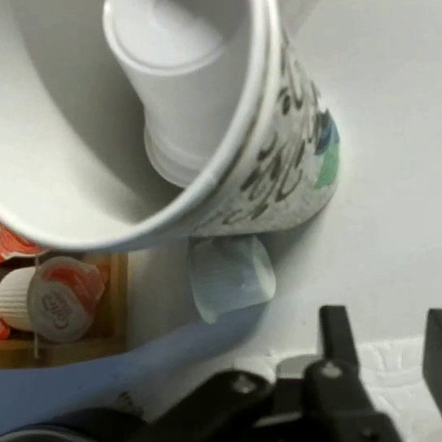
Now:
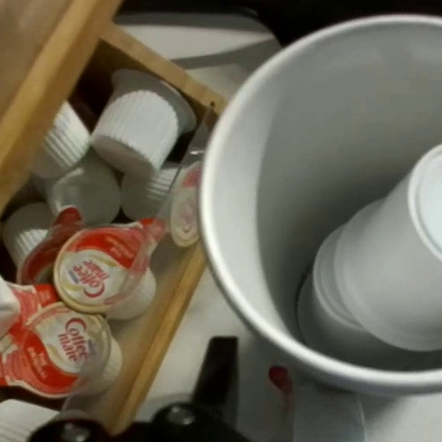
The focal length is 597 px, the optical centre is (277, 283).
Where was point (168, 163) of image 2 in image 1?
hidden
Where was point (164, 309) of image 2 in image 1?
hidden
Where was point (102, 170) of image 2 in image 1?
hidden
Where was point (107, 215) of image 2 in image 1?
hidden
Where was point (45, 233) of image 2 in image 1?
out of view
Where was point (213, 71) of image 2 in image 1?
out of view
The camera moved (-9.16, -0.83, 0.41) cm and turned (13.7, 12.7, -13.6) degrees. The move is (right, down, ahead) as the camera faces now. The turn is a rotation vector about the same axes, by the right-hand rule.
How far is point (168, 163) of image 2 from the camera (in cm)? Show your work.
In image 1: hidden, so can't triangulate
Depth by eye ≈ 23.8 cm
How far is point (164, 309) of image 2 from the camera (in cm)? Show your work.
In image 1: hidden, so can't triangulate
Depth by eye ≈ 24.4 cm
